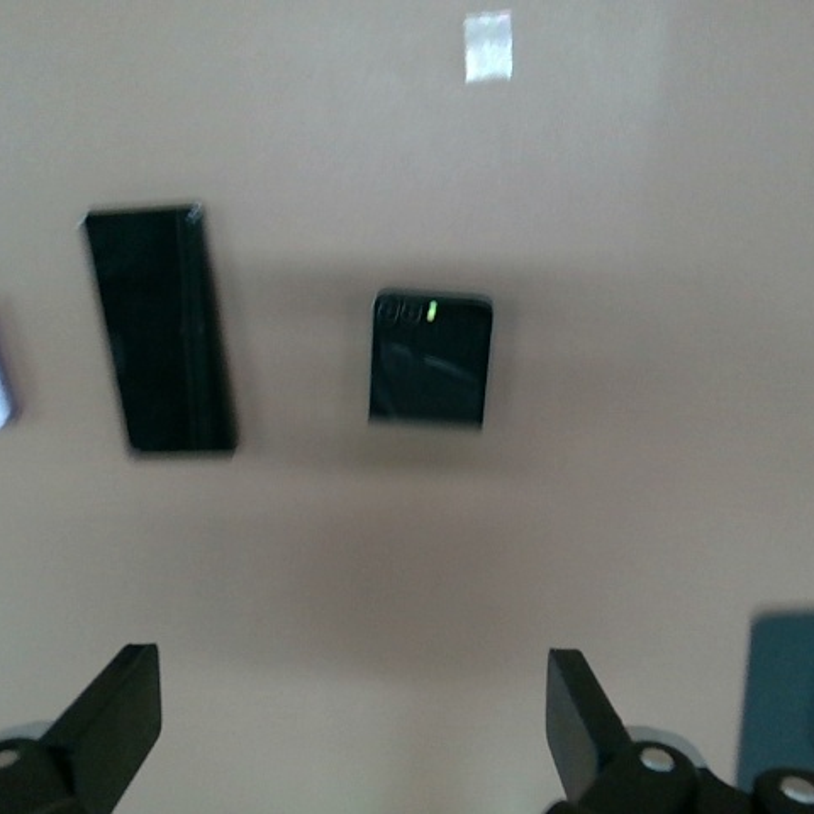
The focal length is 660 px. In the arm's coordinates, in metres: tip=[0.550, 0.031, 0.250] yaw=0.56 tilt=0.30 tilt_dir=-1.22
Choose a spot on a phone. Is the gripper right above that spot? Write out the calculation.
Phone: pixel (431, 338)
Going straight down, the gripper lands at: (405, 360)
Error right in the picture ≈ 0.016 m
Error up in the picture ≈ 0.014 m
Picture right, in the arm's axes = (cos(yaw), sin(yaw)) = (cos(0.56), sin(0.56)) = (0.847, 0.531)
Picture up, in the arm's axes = (-sin(yaw), cos(yaw)) = (-0.531, 0.847)
Move = error right × picture right + error up × picture up = 0.016 × (0.847, 0.531) + 0.014 × (-0.531, 0.847) = (0.006, 0.020) m
Target = tip + move = (0.550, 0.031) + (0.006, 0.020) = (0.556, 0.051) m
Length of the move = √(0.006² + 0.020²) = 0.021 m
Lined up (within 0.02 m)? 0.021 ≥ 0.02, so no
